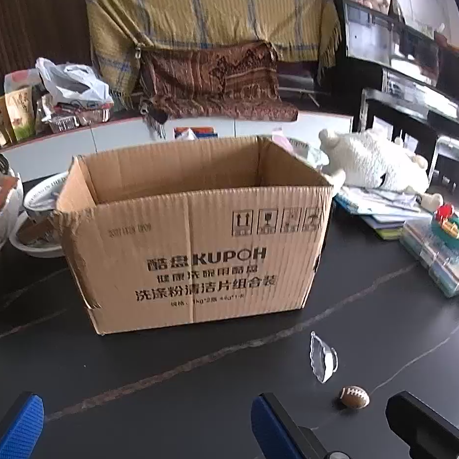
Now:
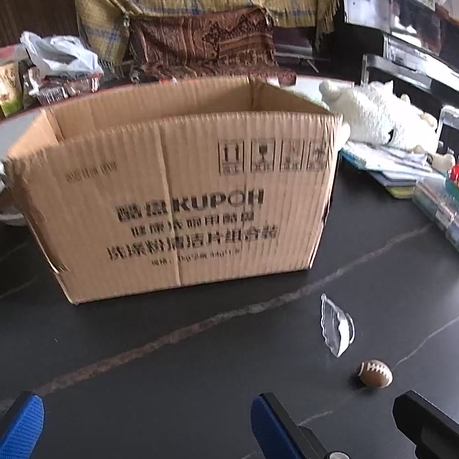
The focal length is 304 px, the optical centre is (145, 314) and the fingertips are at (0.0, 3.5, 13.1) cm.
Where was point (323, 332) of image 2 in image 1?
[311, 363]
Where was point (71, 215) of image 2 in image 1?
[109, 263]
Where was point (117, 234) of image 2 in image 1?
[145, 281]
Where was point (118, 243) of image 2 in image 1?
[145, 288]
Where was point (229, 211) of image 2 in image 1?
[237, 265]
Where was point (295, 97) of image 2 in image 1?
[296, 159]
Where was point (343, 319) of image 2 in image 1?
[328, 352]
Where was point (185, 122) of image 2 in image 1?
[208, 194]
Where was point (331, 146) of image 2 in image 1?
[324, 210]
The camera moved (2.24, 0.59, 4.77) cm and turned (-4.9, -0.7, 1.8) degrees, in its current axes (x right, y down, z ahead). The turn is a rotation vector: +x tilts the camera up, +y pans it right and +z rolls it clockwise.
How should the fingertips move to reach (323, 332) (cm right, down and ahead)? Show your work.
In image 1: (311, 363)
Lens distortion: too large to triangulate
Estimated depth ≈ 22.3 cm
Right of the camera ≈ 14.8 cm
Down from the camera ≈ 1.5 cm
From the fingertips = (right, down, depth) - fingertips = (14.8, 1.5, 22.3) - (0.0, 3.5, 13.1) = (14.8, -2.0, 9.2) cm
Is that point where the fingertips would close? no
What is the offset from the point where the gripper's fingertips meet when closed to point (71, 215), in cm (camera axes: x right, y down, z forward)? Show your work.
In image 1: (109, 263)
Lens distortion: too large to triangulate
Estimated depth ≈ 19.9 cm
Right of the camera ≈ -5.2 cm
Down from the camera ≈ -6.8 cm
From the fingertips = (right, down, depth) - fingertips = (-5.2, -6.8, 19.9) - (0.0, 3.5, 13.1) = (-5.2, -10.3, 6.8) cm
Is that point where the fingertips would close? no
